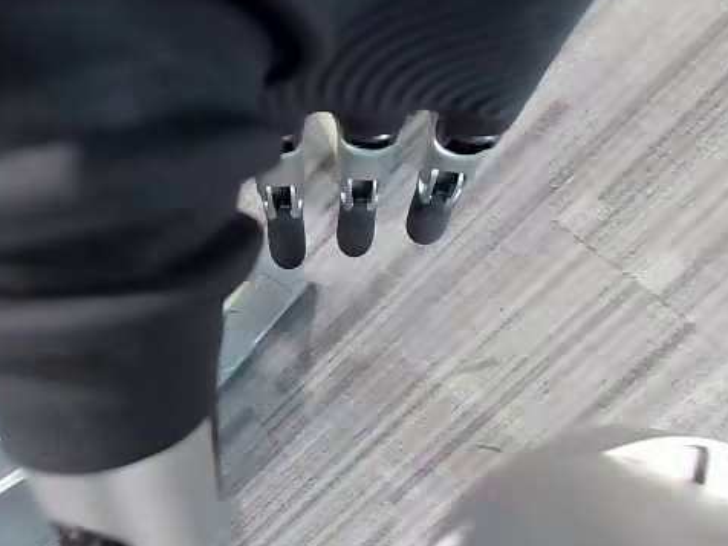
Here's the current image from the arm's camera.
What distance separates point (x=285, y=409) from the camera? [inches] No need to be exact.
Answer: roughly 25 in
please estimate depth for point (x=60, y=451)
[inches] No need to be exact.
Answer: roughly 2 in
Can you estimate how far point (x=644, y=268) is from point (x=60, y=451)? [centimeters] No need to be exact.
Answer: roughly 59 cm
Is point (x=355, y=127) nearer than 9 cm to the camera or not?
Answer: no
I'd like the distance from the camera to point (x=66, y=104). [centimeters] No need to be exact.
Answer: roughly 4 cm
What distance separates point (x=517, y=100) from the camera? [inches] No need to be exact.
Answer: roughly 4 in
